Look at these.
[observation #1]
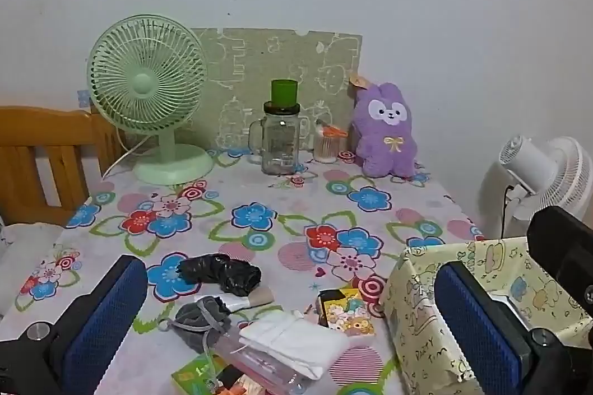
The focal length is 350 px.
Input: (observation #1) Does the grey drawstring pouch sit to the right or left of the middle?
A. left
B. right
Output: A. left
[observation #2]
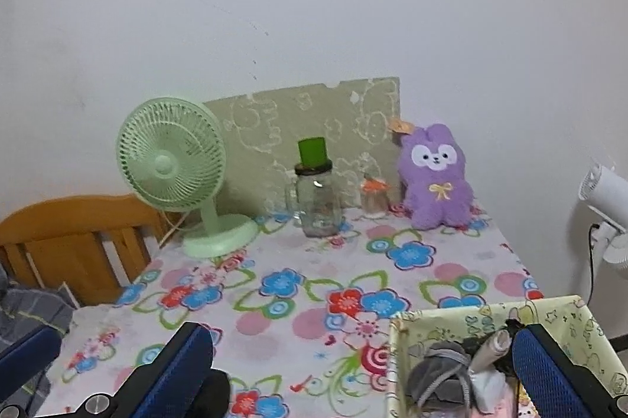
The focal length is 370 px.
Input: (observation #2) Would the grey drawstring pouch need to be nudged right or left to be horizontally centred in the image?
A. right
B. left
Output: B. left
